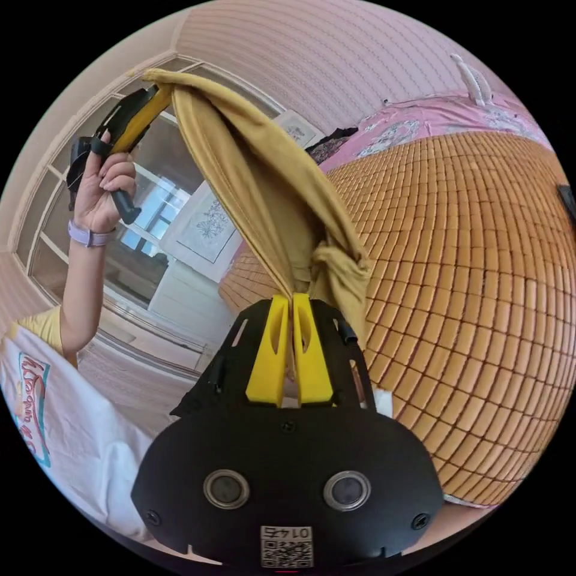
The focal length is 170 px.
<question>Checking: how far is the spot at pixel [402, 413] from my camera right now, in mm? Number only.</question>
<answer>133</answer>
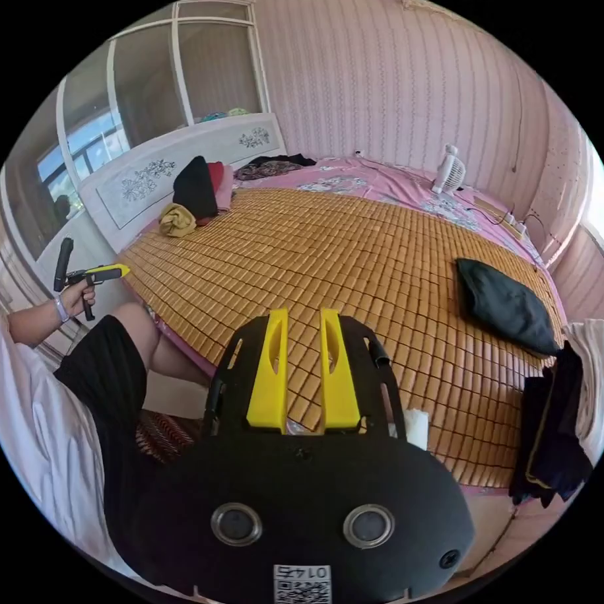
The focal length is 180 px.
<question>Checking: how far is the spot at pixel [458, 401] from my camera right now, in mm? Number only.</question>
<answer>192</answer>
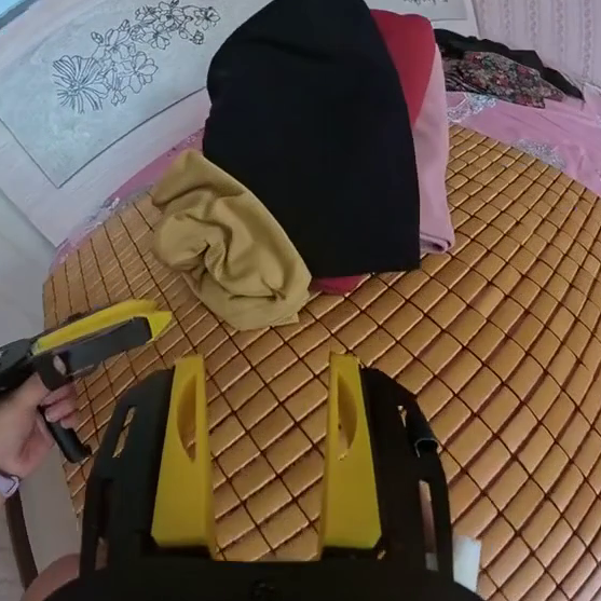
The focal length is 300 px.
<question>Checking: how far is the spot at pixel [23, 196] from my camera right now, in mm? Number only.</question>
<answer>456</answer>
